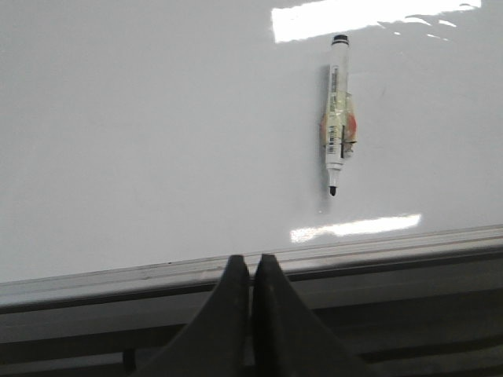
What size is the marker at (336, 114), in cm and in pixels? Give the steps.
Physical size ≈ 13.6 cm
Edges: (334, 195), (338, 35)
Apparent size = √((338 − 334)² + (195 − 35)²) = 160 px
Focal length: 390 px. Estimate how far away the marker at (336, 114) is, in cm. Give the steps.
Depth = focal length × physical size ÷ apparent size = 390 × 13.6 ÷ 160 = 33.1 cm
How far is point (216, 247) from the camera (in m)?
0.322
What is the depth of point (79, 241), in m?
0.326
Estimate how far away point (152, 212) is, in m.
0.330
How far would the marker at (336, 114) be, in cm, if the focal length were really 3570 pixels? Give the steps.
Depth = focal length × physical size ÷ apparent size = 3570 × 13.6 ÷ 160 = 303.4 cm
